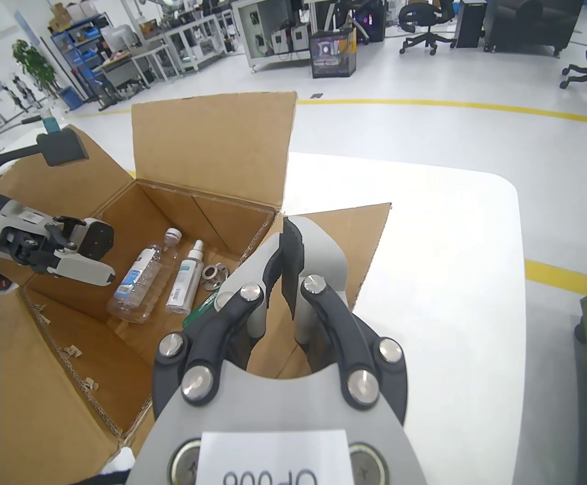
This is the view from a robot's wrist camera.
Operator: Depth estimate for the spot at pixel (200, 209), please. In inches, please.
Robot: 13.2
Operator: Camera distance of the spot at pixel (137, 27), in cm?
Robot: 342.0
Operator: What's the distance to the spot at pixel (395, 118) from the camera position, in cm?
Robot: 169.1
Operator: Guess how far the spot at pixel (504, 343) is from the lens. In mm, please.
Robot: 240
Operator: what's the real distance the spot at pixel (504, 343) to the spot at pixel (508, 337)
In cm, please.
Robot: 1.0
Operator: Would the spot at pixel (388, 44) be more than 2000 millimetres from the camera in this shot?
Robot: Yes
